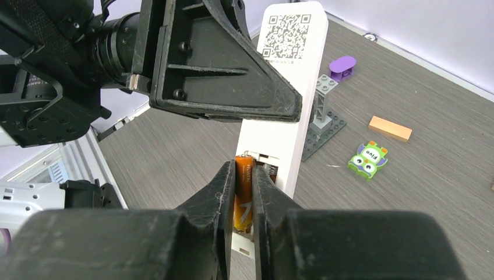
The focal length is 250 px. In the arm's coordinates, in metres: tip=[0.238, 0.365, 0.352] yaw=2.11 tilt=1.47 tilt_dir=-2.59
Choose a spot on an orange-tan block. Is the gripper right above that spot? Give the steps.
Orange-tan block: at (381, 125)
Where the gripper would land: (243, 169)
Error right in the picture ≈ 0.219 m
Error up in the picture ≈ 0.235 m
Picture right, in the arm's axes = (cos(yaw), sin(yaw)) = (cos(2.11), sin(2.11)) = (-0.513, 0.858)
Picture up, in the arm's axes = (-sin(yaw), cos(yaw)) = (-0.858, -0.513)
Move = error right · picture right + error up · picture up = 0.219 · (-0.513, 0.858) + 0.235 · (-0.858, -0.513) = (-0.314, 0.067) m
New position = tip + move = (0.238, 0.365) + (-0.314, 0.067) = (-0.076, 0.432) m
Length of the move = √((-0.314)² + 0.067²) = 0.321 m
Lined up (within 0.02 m)? 0.321 ≥ 0.02, so no
